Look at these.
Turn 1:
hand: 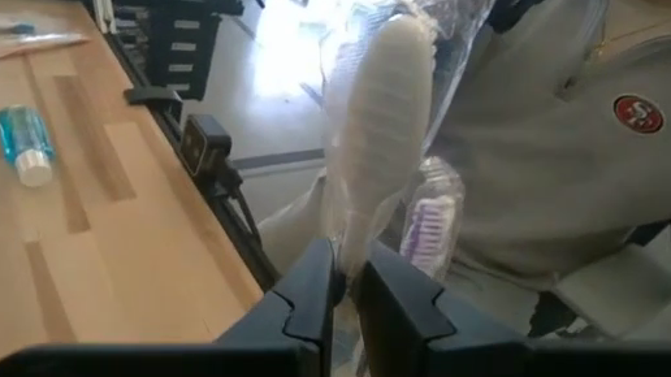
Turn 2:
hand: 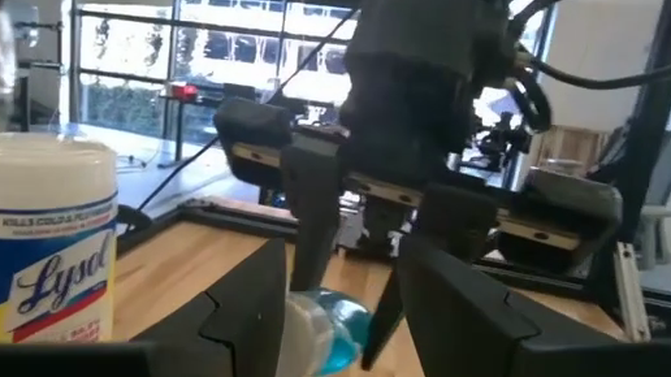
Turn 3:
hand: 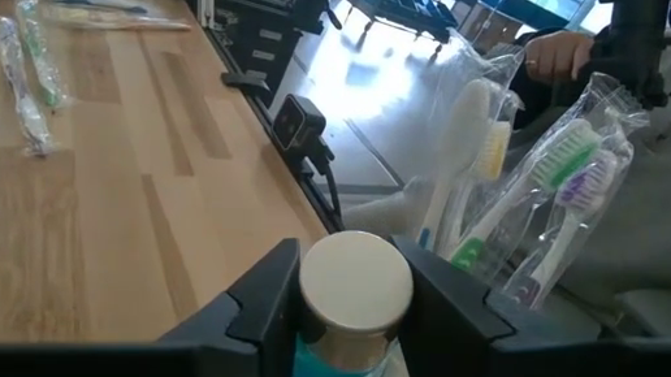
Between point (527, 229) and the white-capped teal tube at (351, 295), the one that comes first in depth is the white-capped teal tube at (351, 295).
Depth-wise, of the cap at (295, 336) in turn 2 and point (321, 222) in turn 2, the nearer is the cap at (295, 336) in turn 2.
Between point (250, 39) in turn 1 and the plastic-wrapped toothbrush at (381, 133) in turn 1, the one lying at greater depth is point (250, 39) in turn 1.
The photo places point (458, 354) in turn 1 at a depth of five centimetres.
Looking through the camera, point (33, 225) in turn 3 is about twenty-four centimetres away.
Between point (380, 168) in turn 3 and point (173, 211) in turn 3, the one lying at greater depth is point (380, 168) in turn 3.
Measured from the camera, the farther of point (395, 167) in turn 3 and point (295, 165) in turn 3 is point (395, 167) in turn 3.
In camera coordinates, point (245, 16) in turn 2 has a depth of four hundred forty-one centimetres.
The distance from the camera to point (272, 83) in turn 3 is eighty-five centimetres.
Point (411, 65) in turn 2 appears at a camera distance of sixteen centimetres.
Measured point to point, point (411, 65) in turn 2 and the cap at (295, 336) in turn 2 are eleven centimetres apart.
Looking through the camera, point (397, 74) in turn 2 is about seventeen centimetres away.
